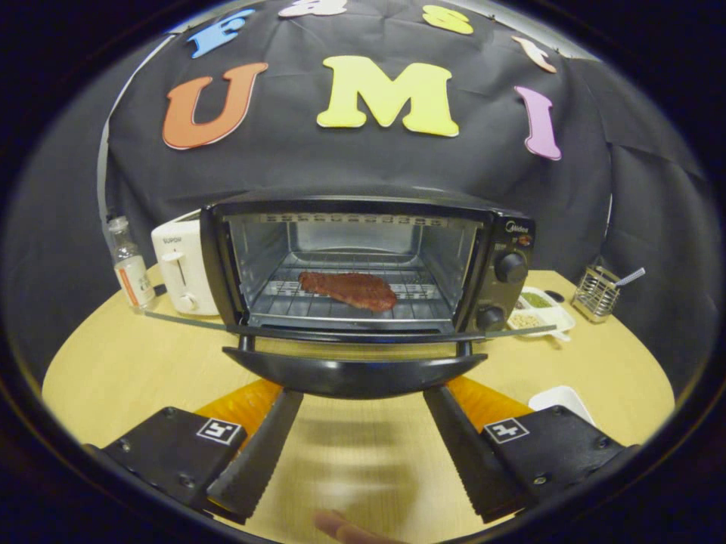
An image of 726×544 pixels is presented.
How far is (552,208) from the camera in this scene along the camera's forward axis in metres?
0.575

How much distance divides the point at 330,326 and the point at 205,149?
0.593 metres

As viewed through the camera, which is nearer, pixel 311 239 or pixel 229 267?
pixel 229 267

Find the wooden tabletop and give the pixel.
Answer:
(125,370)

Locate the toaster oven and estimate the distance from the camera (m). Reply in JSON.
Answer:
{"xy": [367, 264], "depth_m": 0.423}

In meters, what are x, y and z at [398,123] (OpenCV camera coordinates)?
(0.086, -0.415, 0.480)

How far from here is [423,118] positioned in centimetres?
47.6

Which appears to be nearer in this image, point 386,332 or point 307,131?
point 386,332

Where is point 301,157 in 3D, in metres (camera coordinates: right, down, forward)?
(-0.144, -0.307, 0.497)

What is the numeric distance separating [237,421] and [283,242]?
362 mm

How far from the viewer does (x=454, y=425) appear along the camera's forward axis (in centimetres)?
8.0

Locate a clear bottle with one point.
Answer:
[127,264]

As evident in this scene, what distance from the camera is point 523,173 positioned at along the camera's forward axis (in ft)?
1.740

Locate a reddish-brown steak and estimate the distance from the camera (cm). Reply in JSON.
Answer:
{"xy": [349, 291], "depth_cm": 29.7}

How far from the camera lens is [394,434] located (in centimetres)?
18.1

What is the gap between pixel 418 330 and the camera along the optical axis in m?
0.278

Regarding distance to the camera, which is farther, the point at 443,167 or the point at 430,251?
the point at 443,167

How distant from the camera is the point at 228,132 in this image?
43.8 centimetres

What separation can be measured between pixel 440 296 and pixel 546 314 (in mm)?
226

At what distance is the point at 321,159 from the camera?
505mm

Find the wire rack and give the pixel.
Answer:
(298, 307)

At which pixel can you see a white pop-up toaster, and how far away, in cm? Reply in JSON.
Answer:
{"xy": [180, 268], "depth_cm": 27.4}

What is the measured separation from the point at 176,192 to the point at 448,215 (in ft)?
2.188
